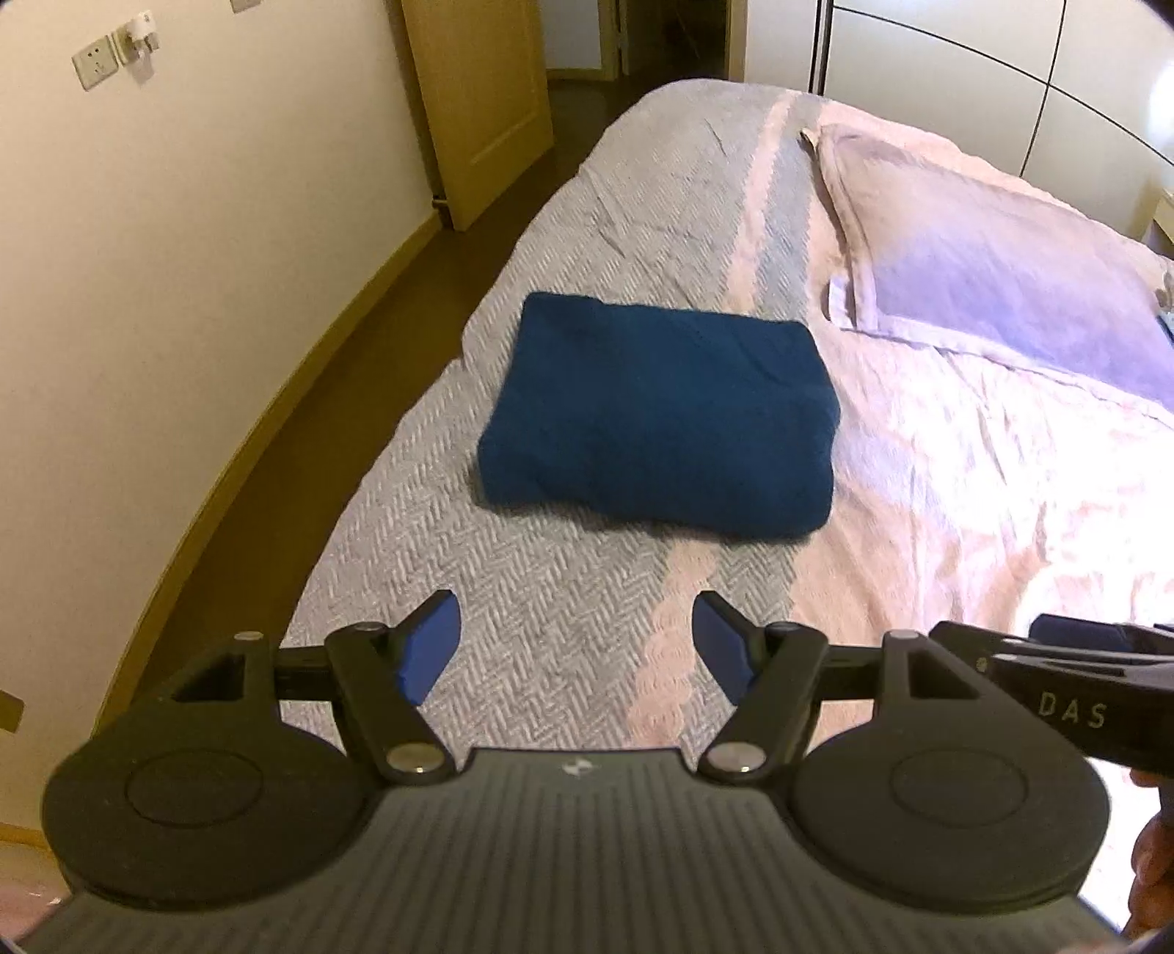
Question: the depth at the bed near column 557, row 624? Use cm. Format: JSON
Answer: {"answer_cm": 38.9}

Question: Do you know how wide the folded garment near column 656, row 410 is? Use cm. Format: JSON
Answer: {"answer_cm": 29.8}

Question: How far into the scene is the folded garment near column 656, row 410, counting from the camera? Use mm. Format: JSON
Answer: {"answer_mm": 453}

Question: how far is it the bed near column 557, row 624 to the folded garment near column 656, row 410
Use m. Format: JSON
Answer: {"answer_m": 0.192}

